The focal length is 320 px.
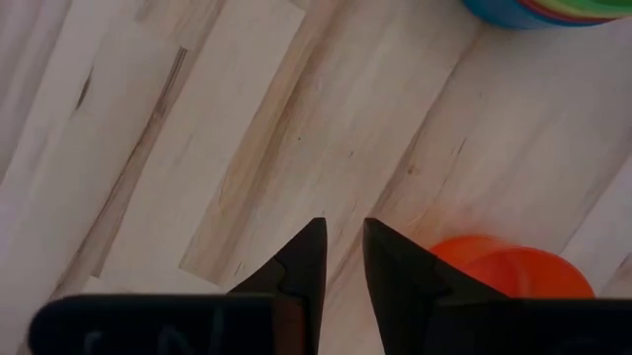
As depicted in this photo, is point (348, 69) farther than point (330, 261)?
No

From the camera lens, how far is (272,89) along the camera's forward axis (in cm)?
18.7

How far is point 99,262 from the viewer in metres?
0.20

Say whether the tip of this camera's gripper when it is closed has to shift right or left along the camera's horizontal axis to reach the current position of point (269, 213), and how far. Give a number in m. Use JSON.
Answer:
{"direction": "left", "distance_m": 0.041}

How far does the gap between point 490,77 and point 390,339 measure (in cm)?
18.0

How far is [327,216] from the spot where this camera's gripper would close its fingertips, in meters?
0.10

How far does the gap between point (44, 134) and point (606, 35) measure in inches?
13.52

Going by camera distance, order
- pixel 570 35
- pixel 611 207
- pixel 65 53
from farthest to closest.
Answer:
pixel 611 207
pixel 570 35
pixel 65 53

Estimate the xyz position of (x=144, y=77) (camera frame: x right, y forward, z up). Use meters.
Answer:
(-0.098, 0.179, 0.058)

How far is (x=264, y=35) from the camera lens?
0.18 metres

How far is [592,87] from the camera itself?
204 mm

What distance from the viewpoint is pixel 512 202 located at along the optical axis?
0.21 metres

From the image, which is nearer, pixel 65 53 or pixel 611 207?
pixel 65 53

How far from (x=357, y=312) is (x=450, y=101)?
0.502 ft

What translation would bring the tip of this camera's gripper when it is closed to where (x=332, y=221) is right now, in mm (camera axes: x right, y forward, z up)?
(-1, 97, -7)

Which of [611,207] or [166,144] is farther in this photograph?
[611,207]

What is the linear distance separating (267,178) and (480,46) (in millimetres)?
153

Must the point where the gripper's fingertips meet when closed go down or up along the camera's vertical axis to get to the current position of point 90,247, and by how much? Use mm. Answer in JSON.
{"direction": "down", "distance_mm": 22}

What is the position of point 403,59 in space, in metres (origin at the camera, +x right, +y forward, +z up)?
(0.051, 0.190, 0.072)

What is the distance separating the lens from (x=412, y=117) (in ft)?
0.65

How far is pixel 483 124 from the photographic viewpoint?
0.20 meters

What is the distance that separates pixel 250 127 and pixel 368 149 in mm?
73

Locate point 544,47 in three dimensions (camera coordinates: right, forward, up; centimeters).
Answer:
(14.0, 19.6, 8.3)

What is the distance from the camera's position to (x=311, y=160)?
0.646 feet

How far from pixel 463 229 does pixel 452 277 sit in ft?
0.55

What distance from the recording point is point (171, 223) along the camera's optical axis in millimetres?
197

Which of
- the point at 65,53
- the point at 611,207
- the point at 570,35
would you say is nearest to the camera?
the point at 65,53
